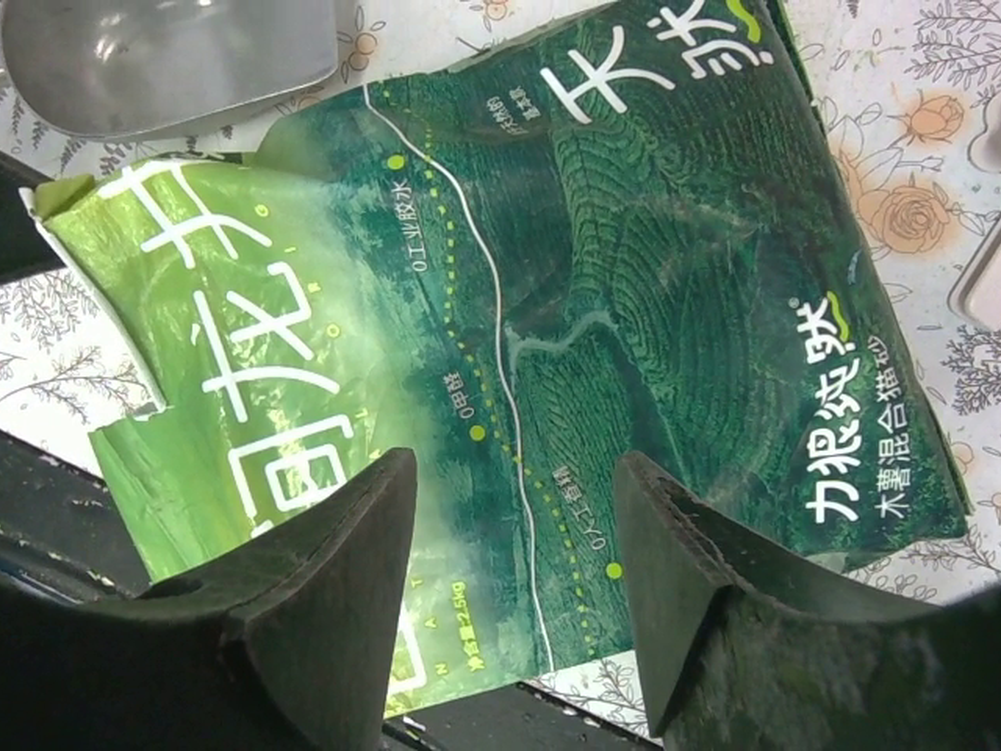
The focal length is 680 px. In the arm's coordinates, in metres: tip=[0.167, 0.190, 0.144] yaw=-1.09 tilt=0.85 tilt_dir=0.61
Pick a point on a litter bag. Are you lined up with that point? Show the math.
Litter bag: at (518, 273)
Where the gripper would land if lowered straight down: (545, 437)
Gap right in the picture ≈ -0.006 m
Gap up in the picture ≈ 0.048 m
Picture right, in the arm's axes = (cos(yaw), sin(yaw)) = (cos(-1.09), sin(-1.09)) = (0.462, -0.887)
Picture up, in the arm's axes = (-sin(yaw), cos(yaw)) = (0.887, 0.462)
Move = gap right × picture right + gap up × picture up = -0.006 × (0.462, -0.887) + 0.048 × (0.887, 0.462) = (0.040, 0.027) m
Goal = tip + move = (0.167, 0.190) + (0.040, 0.027) = (0.207, 0.217) m
Distance to move = √(0.040² + 0.027²) = 0.048 m
Lined up (within 0.02 m)? 0.048 ≥ 0.02, so no
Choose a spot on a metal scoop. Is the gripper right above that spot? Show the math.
Metal scoop: at (132, 69)
Where the gripper would land if lowered straight down: (545, 437)
Gap right in the picture ≈ -0.199 m
Gap up in the picture ≈ 0.158 m
Picture right, in the arm's axes = (cos(yaw), sin(yaw)) = (cos(-1.09), sin(-1.09)) = (0.462, -0.887)
Picture up, in the arm's axes = (-sin(yaw), cos(yaw)) = (0.887, 0.462)
Move = gap right × picture right + gap up × picture up = -0.199 × (0.462, -0.887) + 0.158 × (0.887, 0.462) = (0.048, 0.250) m
Goal = tip + move = (0.167, 0.190) + (0.048, 0.250) = (0.215, 0.440) m
Distance to move = √(0.048² + 0.250²) = 0.255 m
Lined up (within 0.02 m)? 0.255 ≥ 0.02, so no
